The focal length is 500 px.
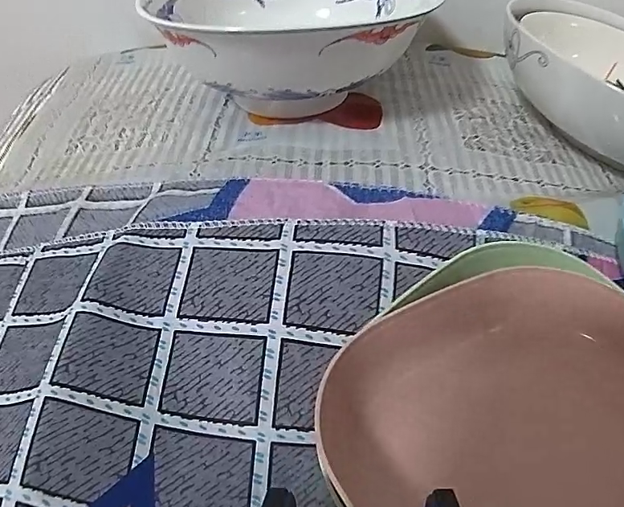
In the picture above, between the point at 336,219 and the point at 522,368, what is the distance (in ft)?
0.334

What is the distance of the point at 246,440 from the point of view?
16.5 cm

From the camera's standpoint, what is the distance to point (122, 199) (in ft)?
0.822

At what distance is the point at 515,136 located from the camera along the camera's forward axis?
297mm

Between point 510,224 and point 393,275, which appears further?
point 510,224

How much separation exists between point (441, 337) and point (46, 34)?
0.434 metres

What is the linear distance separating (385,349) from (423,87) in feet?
0.794

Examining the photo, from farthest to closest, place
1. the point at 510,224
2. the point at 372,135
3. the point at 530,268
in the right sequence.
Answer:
the point at 372,135 > the point at 510,224 > the point at 530,268

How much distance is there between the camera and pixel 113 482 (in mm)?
145

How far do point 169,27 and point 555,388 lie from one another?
0.774 ft

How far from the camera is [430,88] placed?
0.337m

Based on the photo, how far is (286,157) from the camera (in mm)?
274

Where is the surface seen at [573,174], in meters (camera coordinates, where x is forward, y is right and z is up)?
(0.275, 0.157, 0.057)

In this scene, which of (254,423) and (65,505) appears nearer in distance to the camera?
(65,505)

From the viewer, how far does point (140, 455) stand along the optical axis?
0.155m

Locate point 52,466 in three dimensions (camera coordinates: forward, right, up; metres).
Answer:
(0.141, -0.091, -0.066)

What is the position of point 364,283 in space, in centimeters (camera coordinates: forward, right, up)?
(20.1, 2.1, -1.2)

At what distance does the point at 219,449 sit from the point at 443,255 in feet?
0.405

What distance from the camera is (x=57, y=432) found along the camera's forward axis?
0.149m

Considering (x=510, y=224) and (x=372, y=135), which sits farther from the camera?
(x=372, y=135)

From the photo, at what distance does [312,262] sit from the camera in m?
0.204

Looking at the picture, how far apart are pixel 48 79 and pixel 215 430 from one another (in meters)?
0.371

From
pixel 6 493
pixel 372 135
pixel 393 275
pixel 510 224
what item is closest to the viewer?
pixel 6 493
